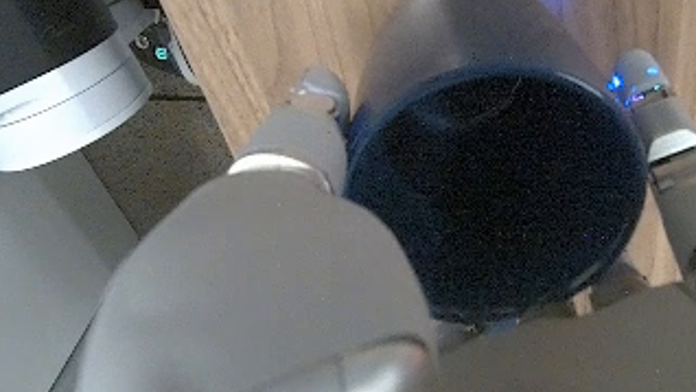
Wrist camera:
The actual distance between the surface at (659, 62) and the surface at (20, 377) is close to 134.2cm.
In this image, the depth of the surface at (33, 132) is roughly 44.6cm.
From the lens, the surface at (25, 344) is about 117.7cm away.
The surface at (66, 360) sits 127.2cm from the camera.
The distance between the lens and the surface at (145, 182) is 145.6cm.
The depth of the surface at (659, 62) is 19.9cm.
The scene depth at the surface at (20, 377) is 115.5cm.
